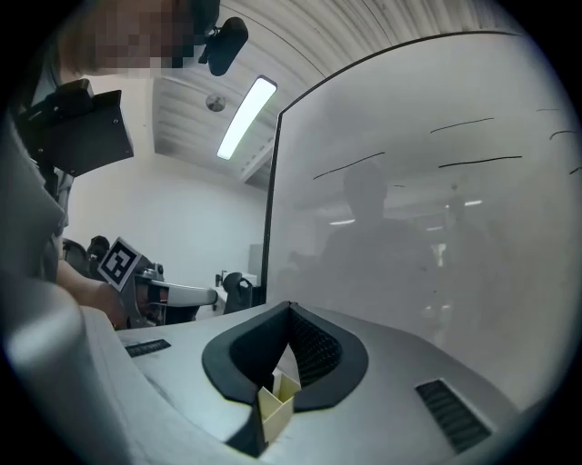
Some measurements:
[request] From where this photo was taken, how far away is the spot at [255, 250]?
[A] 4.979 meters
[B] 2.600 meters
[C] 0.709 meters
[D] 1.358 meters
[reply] [B]
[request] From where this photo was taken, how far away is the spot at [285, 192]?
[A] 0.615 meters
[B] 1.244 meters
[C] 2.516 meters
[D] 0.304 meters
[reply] [D]
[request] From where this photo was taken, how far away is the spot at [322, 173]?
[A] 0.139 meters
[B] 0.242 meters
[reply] [B]
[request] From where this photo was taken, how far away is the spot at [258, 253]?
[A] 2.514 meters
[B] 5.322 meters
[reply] [A]
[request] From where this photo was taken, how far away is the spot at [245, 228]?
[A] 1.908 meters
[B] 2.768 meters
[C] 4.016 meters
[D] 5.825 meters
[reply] [B]
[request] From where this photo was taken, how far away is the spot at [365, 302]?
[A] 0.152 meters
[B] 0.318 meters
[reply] [A]
